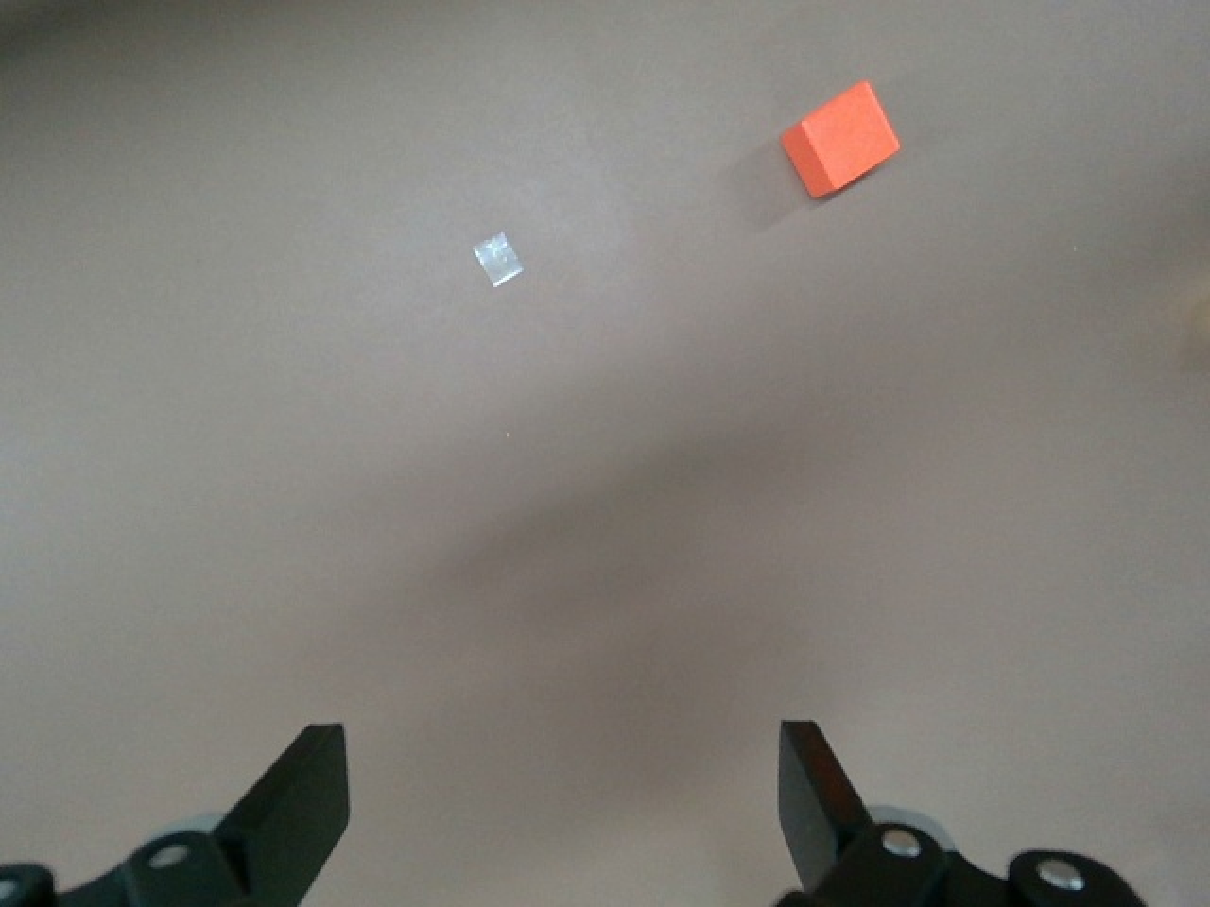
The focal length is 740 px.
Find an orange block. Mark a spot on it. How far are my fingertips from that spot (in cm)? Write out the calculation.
Where the fingertips would meet: pixel (564, 738), depth: about 16.4 cm
Orange block: pixel (846, 138), depth: about 46.5 cm
Forward = object depth - fingertip depth = 46.5 - 16.4 = 30.1 cm
Right of the fingertips: about 16.0 cm
Down from the fingertips: about -26.8 cm
Distance = sqrt(forward^2 + right^2 + down^2) = sqrt(30.1^2 + 16.0^2 + (-26.8)^2) = 43.4 cm
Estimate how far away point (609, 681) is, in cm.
58.6
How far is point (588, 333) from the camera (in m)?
0.525
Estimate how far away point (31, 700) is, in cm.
55.6
